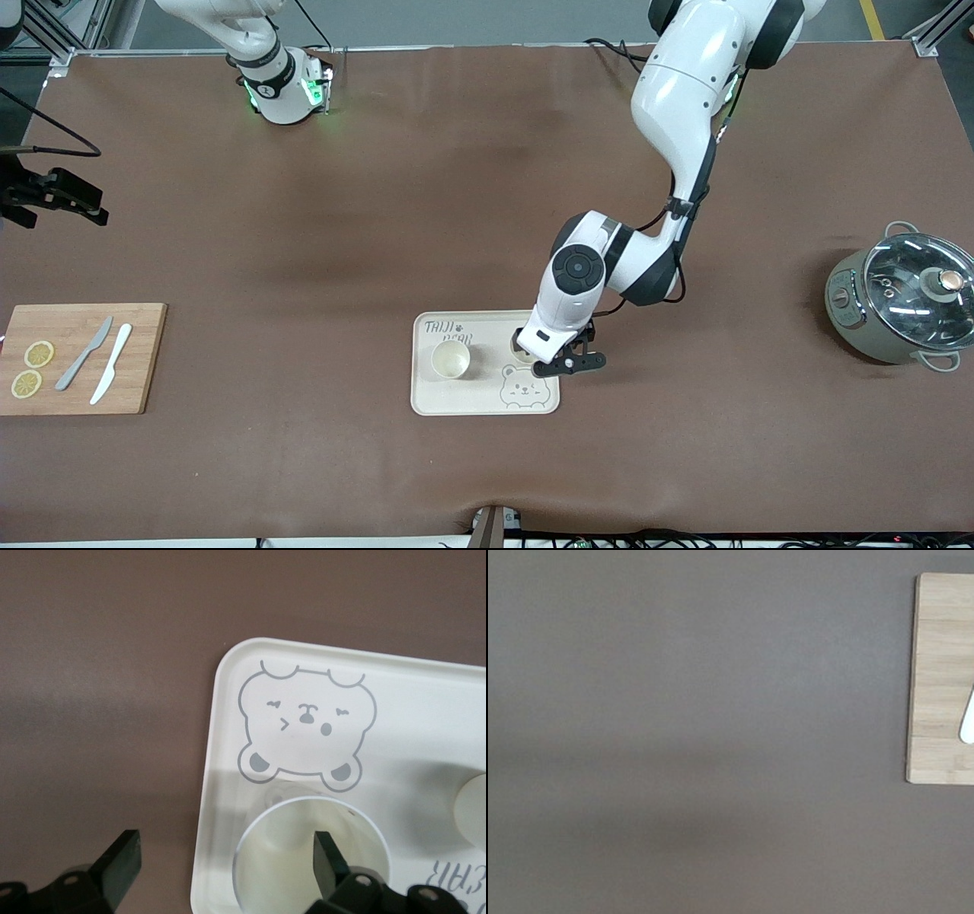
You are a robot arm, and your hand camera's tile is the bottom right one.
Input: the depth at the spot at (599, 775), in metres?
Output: approx. 0.615 metres
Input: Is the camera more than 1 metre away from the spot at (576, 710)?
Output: nope
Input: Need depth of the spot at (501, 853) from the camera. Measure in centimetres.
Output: approx. 63.0 centimetres
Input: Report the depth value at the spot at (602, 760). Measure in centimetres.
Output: approx. 61.3 centimetres
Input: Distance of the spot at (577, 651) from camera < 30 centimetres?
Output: nope
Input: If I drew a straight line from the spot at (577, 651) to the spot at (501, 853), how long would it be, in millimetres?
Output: approx. 257 millimetres
